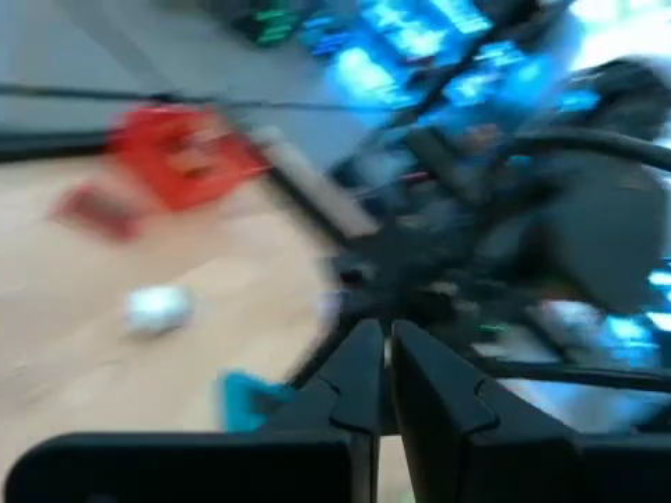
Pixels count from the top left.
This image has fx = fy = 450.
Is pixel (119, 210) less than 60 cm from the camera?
Yes.
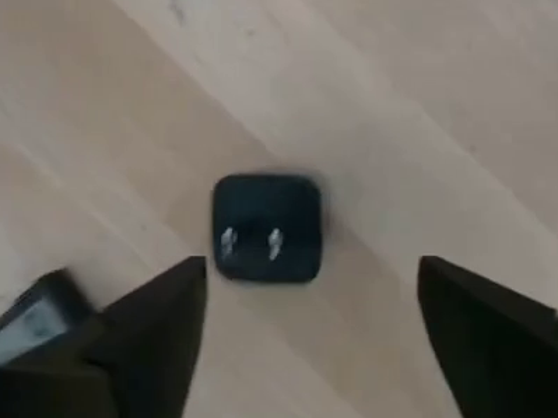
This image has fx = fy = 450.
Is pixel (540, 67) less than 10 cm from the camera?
No.
